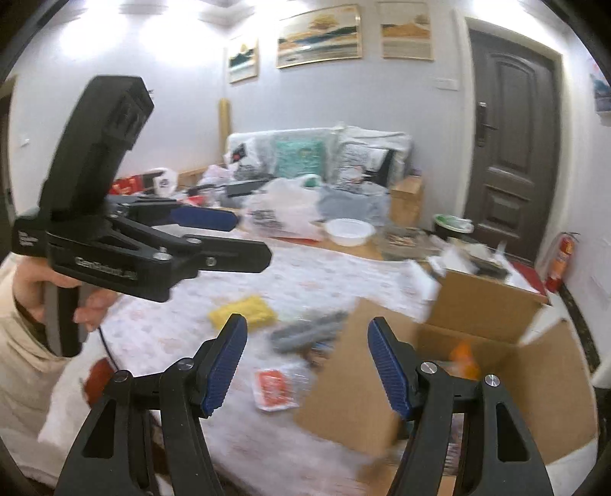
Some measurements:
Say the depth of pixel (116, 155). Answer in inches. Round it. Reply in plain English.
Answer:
I'd estimate 4 in.
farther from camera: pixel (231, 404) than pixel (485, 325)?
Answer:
Yes
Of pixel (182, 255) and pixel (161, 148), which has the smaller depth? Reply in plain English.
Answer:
Pixel (182, 255) is closer to the camera.
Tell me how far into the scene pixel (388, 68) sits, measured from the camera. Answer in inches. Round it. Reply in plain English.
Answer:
I'd say 50 in.
